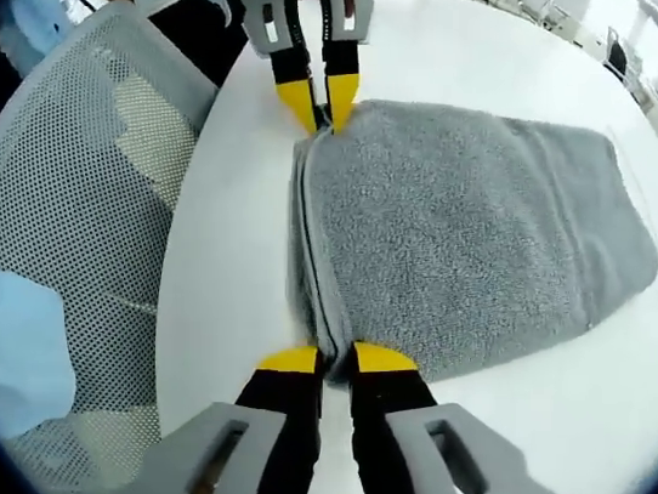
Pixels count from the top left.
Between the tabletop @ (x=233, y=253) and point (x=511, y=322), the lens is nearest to point (x=511, y=322).
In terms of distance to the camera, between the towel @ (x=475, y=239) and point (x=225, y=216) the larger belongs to point (x=225, y=216).
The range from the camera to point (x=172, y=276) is 144 millimeters.
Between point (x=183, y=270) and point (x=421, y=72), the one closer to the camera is point (x=183, y=270).
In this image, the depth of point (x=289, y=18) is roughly 105 millimeters.
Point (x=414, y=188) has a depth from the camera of 141 millimeters.
